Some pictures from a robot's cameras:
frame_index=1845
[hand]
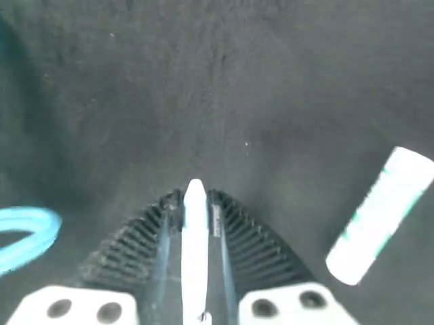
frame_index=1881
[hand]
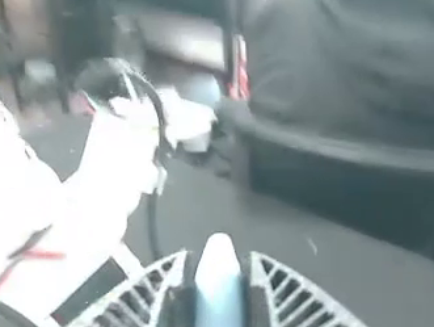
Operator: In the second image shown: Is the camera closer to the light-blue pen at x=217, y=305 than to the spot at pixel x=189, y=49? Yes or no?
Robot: yes
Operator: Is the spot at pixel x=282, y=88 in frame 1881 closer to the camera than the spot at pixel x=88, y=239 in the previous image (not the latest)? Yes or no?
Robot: no
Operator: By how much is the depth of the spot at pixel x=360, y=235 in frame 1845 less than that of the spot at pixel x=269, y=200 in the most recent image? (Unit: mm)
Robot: 490
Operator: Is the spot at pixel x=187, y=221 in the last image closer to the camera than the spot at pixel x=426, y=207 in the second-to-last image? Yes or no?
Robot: no
